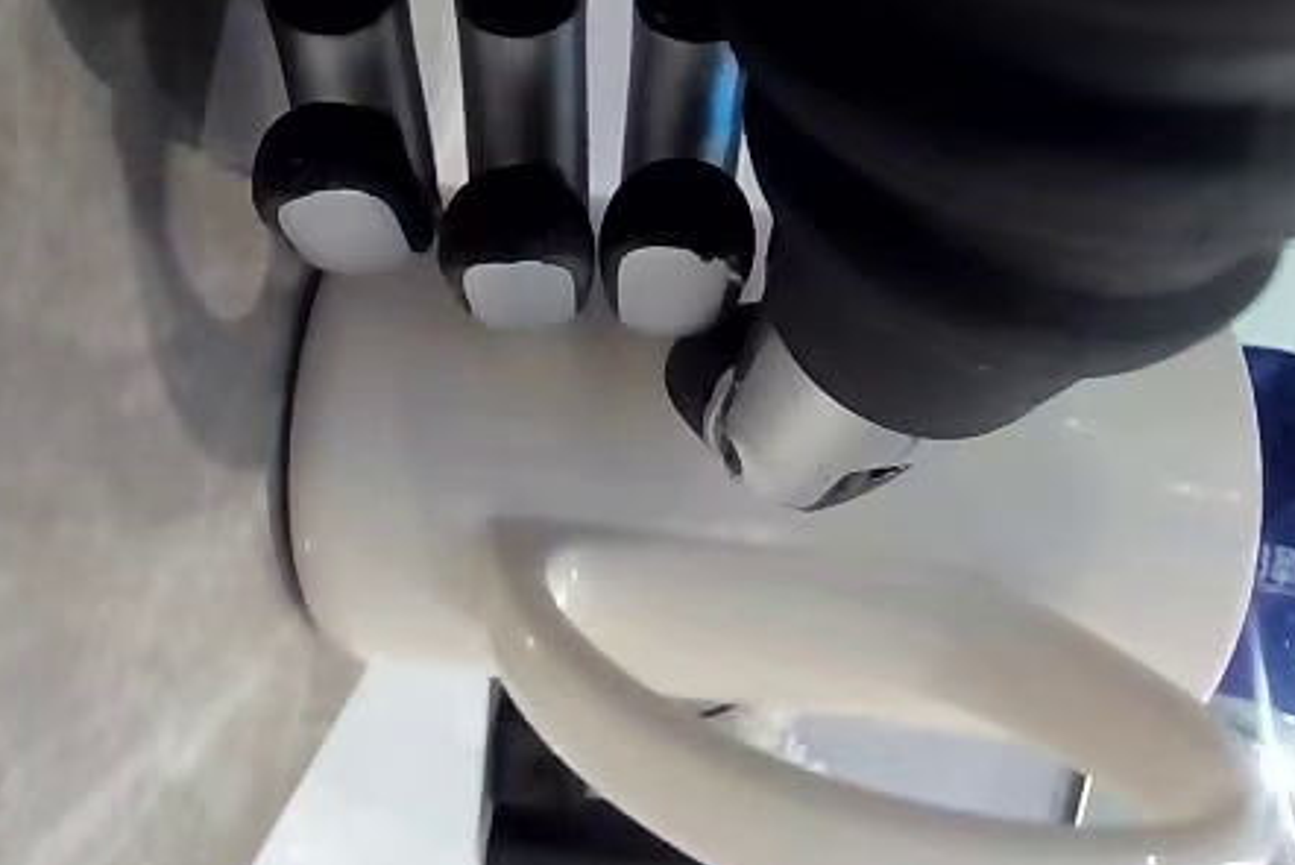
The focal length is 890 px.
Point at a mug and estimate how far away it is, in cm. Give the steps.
Location: (511, 514)
Opposite edges: (299, 582), (1225, 657)
Size in the image = √((1225 − 299)² + (657 − 582)²) = 929 px
Physical size ≈ 12.7 cm
Depth = focal length × physical size ÷ size in the image = 890 × 12.7 ÷ 929 = 12.2 cm
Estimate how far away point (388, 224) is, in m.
0.105
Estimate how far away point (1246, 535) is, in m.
0.121
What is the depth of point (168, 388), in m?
0.093
